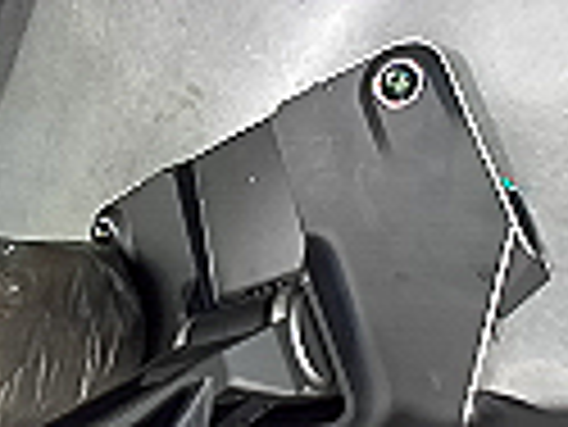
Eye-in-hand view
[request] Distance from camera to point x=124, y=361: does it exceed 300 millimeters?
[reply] yes
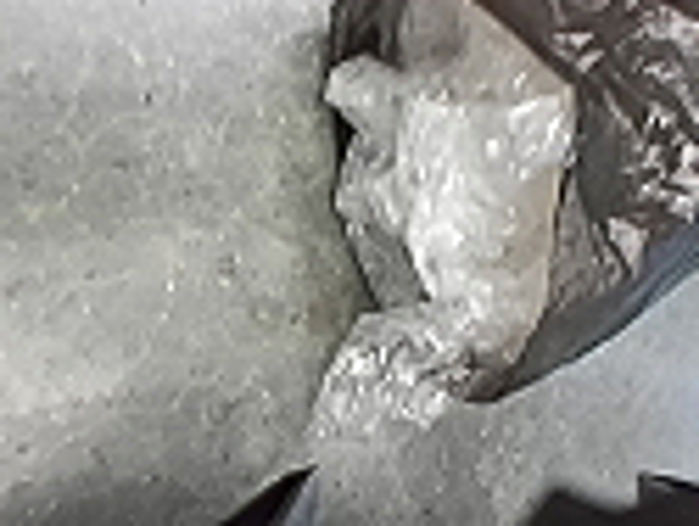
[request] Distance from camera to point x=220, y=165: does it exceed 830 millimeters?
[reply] no
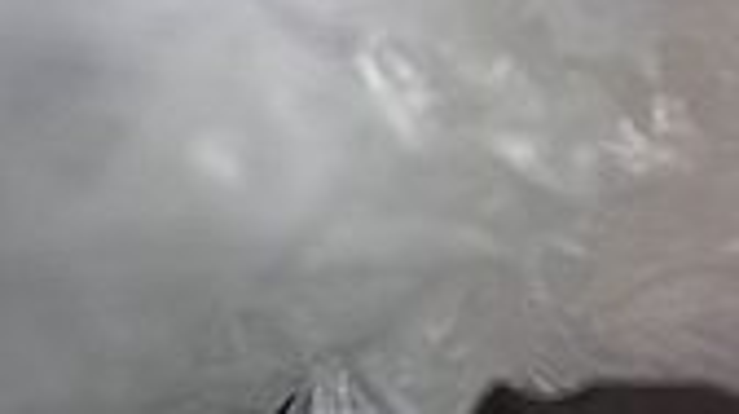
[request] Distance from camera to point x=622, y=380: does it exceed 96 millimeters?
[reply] yes
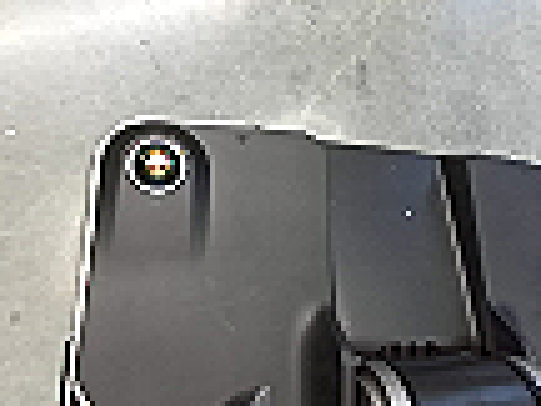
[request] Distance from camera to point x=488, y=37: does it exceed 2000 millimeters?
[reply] no
